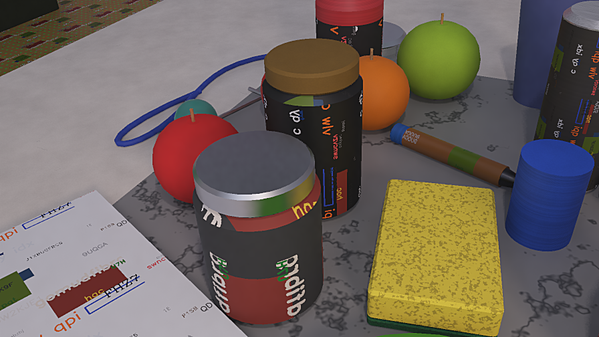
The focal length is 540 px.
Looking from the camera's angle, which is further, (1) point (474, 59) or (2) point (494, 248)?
(1) point (474, 59)

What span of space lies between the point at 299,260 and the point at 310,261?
1.1 centimetres

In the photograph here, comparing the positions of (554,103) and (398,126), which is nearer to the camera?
(554,103)

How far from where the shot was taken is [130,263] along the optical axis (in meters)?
0.357

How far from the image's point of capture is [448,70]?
50.0 cm

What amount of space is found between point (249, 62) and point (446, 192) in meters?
0.347

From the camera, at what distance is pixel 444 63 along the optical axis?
49.7 centimetres

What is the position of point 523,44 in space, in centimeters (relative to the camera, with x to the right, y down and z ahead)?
(20.8, -11.5, 50.0)

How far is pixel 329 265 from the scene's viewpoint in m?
0.360

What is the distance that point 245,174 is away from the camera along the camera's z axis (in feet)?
0.922

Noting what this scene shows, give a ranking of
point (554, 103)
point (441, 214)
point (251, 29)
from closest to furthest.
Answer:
point (441, 214)
point (554, 103)
point (251, 29)

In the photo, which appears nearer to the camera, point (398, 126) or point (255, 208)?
point (255, 208)

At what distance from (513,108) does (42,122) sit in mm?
472

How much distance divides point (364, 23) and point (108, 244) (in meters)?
0.299

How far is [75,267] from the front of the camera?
1.172 ft

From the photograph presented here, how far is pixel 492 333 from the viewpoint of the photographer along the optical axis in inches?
11.66

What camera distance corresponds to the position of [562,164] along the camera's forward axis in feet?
1.103

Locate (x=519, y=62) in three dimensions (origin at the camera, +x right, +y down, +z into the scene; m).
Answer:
(0.210, -0.101, 0.513)

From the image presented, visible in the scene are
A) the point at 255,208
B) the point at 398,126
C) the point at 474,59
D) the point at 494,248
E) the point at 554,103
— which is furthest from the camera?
the point at 474,59

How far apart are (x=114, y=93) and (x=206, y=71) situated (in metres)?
0.107

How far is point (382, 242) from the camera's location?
335 millimetres

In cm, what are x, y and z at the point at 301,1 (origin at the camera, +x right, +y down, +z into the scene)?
(0.4, -26.1, 83.9)

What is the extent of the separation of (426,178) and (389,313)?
0.516ft
